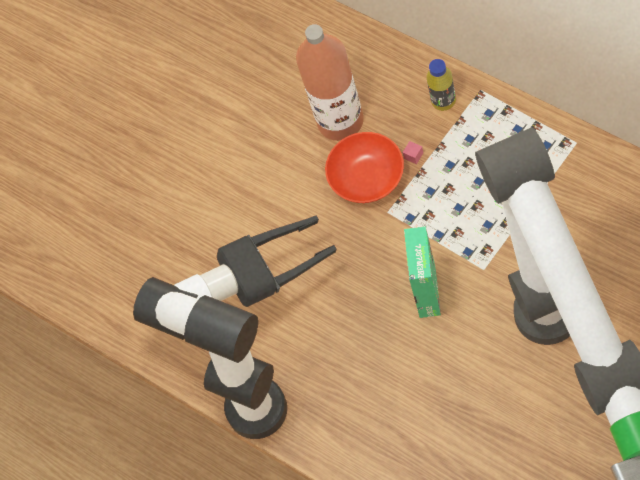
Report the depth value at the bowl near (364, 167).
About 318 centimetres from the camera.
how far away is the box near (422, 272) from the bottle near (329, 84)
I get 38 centimetres.
What distance separates the spot at pixel (495, 119) from the camera?
The depth is 318 centimetres.
Find the distance between the bowl near (364, 167) and the spot at pixel (495, 119).
Looks like 26 centimetres.
Distance between the spot at pixel (483, 223) and the spot at pixel (325, 59) please
Best guess: 41 centimetres.
How far is the spot at pixel (430, 210) from me, looking through this camera?
About 313 centimetres.
What's the z-distance of the box near (422, 272) from the camera?
I'd estimate 289 centimetres.
What depth would a depth sensor at the camera report for the spot at pixel (434, 86)?
Around 313 centimetres.
